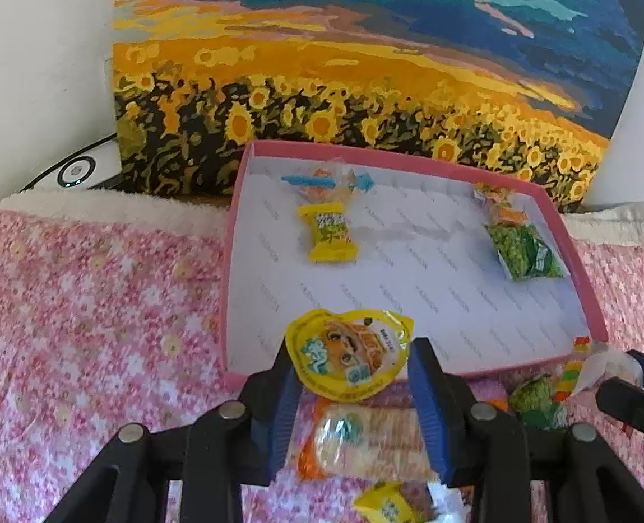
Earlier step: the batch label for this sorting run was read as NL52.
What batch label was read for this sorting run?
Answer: The batch label was NL52.
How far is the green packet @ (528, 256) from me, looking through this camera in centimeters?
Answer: Relative to the camera, the green packet @ (528, 256) sits at a depth of 23.4 cm.
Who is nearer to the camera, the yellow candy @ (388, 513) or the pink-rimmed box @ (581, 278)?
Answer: Looking at the yellow candy @ (388, 513) and the pink-rimmed box @ (581, 278), what sits nearer the lens is the yellow candy.
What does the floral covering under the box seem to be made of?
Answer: It seems to be made of soft fabric.
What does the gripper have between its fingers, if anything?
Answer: It has a yellow snack packet with a cartoon face on it between its fingers.
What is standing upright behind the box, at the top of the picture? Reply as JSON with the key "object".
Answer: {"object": "sunflower field painting"}
